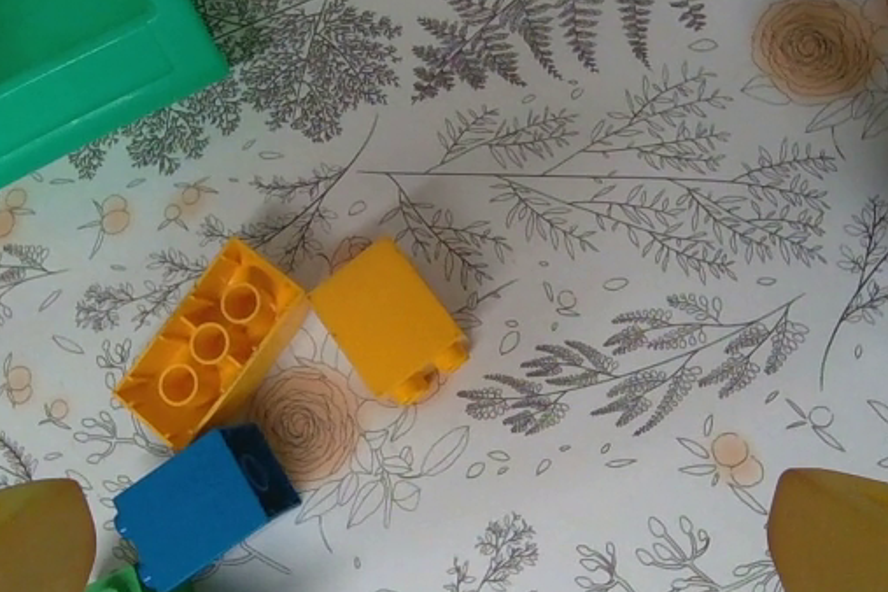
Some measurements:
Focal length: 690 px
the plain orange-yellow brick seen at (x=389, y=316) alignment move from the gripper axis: 1.0 centimeters left, then 3.1 centimeters down.
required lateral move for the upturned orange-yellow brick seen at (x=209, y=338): Left.
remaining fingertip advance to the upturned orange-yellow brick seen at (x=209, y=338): 12.1 centimeters.
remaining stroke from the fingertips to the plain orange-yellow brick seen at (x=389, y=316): 10.4 centimeters.
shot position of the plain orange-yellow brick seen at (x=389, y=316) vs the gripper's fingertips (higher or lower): Higher.
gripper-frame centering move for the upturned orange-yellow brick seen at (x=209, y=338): 7.0 centimeters left, then 4.9 centimeters down.
